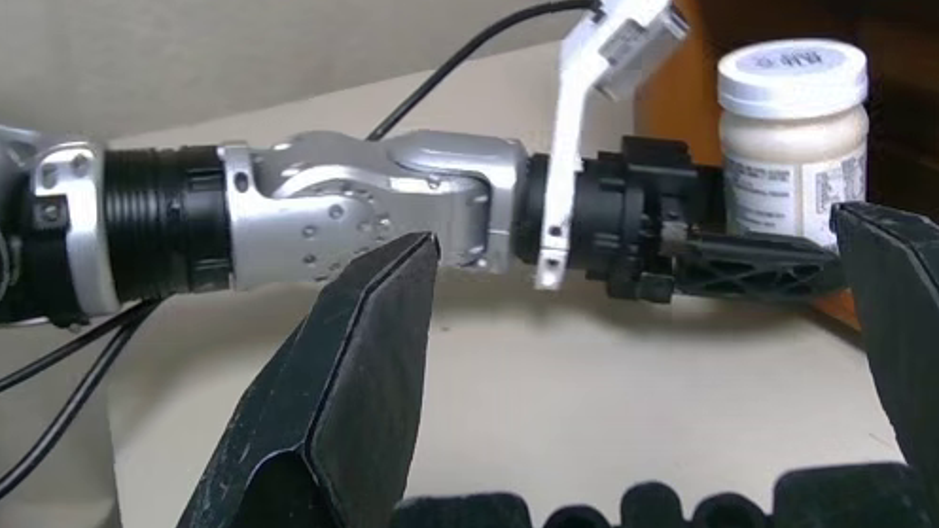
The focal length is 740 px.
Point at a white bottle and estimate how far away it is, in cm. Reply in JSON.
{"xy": [792, 95], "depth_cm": 26.5}
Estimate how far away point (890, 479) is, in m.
0.061
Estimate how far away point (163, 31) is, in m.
0.888
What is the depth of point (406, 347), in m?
0.093
